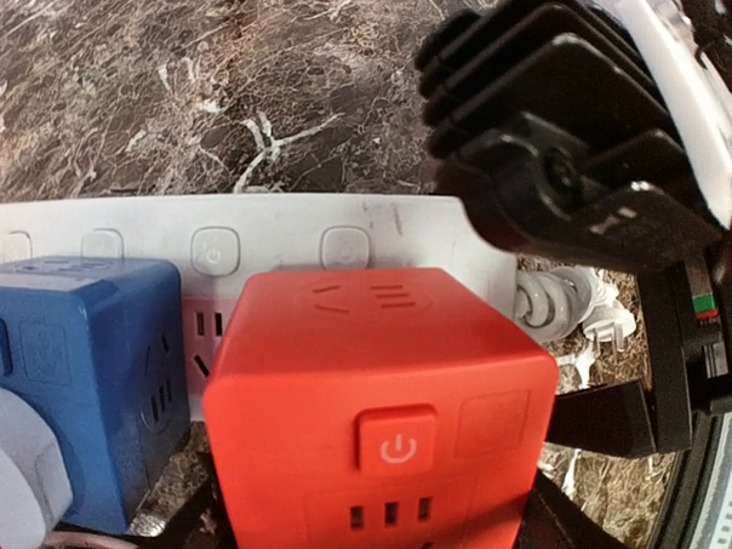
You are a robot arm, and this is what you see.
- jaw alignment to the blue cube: left: 56 mm, up: 50 mm
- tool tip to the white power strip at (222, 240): 85 mm
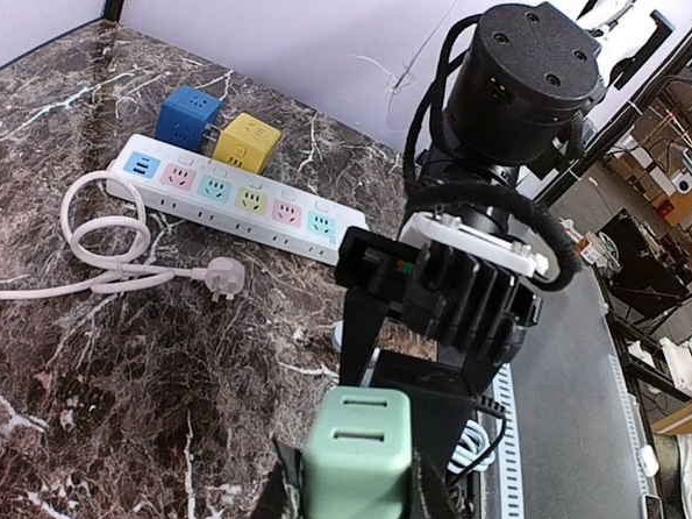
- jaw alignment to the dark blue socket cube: left: 194 mm, up: 81 mm
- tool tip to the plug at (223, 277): 281 mm
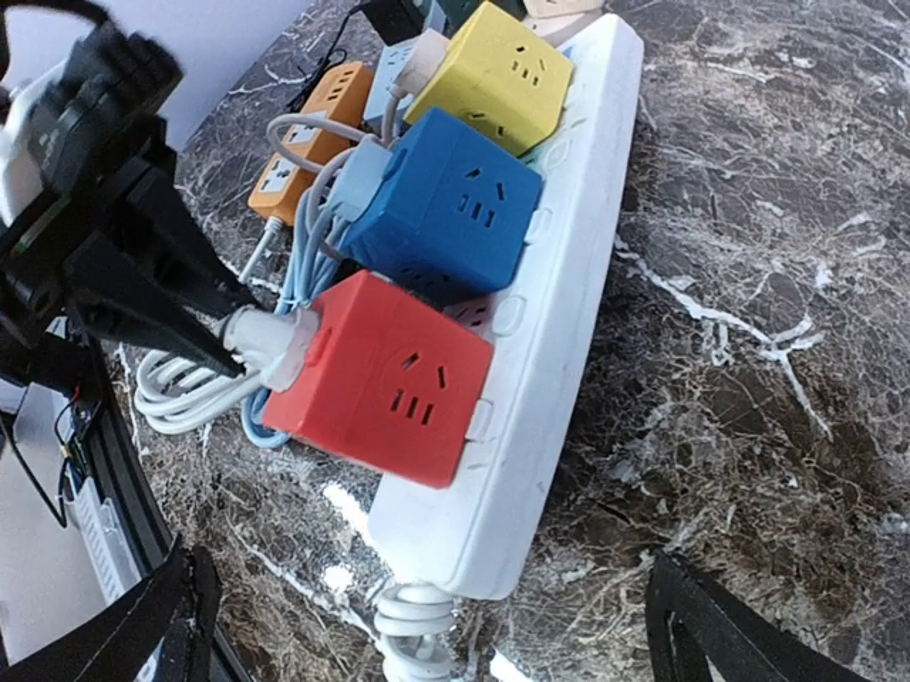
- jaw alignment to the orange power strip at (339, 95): left: 89 mm, up: 115 mm
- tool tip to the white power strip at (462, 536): 60 mm
